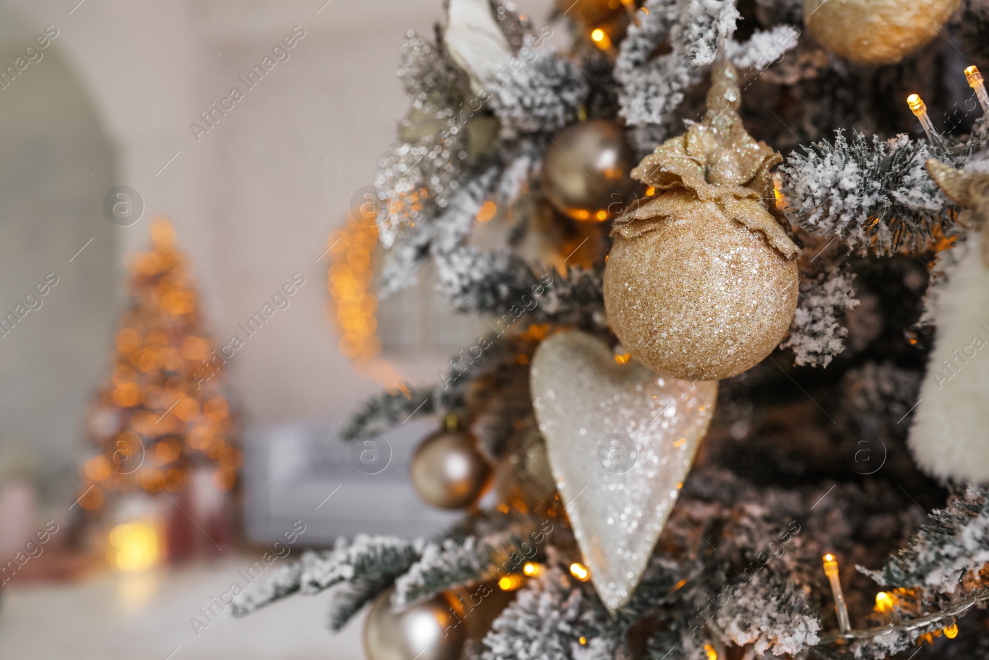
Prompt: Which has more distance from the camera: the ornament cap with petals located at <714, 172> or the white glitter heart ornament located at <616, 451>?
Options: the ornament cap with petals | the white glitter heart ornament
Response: the white glitter heart ornament

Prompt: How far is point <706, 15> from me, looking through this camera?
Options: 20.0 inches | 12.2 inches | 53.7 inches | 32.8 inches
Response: 12.2 inches

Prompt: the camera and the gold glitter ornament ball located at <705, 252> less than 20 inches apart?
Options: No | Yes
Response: Yes

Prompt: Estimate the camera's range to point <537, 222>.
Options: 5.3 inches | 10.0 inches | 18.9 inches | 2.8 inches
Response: 18.9 inches

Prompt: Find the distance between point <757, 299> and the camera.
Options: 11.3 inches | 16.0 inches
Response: 11.3 inches

